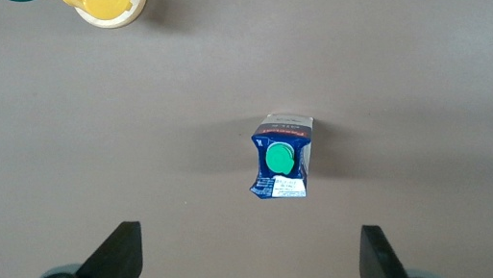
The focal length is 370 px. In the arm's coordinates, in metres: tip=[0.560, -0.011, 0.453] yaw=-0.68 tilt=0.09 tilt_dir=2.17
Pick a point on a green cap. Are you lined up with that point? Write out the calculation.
Green cap: pixel (279, 154)
Going straight down, the gripper lands at: (287, 145)
Offset right in the picture ~ -0.010 m
Offset up in the picture ~ -0.010 m
Picture right, in the arm's axes = (cos(yaw), sin(yaw)) = (cos(-0.68), sin(-0.68)) = (0.778, -0.629)
Picture up, in the arm's axes = (-sin(yaw), cos(yaw)) = (0.629, 0.778)
Move = offset right * picture right + offset up * picture up = -0.010 * (0.778, -0.629) + (-0.010) * (0.629, 0.778) = (-0.014, -0.001) m
Target = tip + move = (0.560, -0.011) + (-0.014, -0.001) = (0.546, -0.012) m
Distance to move = sqrt((-0.014)**2 + (-0.001)**2) = 0.014 m
Lined up (within 0.02 m)? 0.014 < 0.02, so yes
